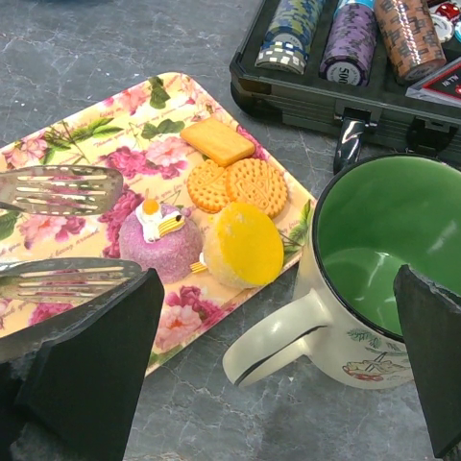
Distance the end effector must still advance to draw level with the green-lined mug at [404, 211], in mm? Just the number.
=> 85
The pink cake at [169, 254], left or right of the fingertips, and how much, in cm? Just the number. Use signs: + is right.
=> -7.1
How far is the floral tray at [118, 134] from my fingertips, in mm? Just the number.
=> 257
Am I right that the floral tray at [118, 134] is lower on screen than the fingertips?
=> no
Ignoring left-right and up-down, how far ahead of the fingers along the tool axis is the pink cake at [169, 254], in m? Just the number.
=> 0.075
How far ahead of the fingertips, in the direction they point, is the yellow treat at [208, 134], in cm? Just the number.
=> 18.7
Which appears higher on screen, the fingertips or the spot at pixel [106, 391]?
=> the fingertips
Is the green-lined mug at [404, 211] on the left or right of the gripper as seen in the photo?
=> right
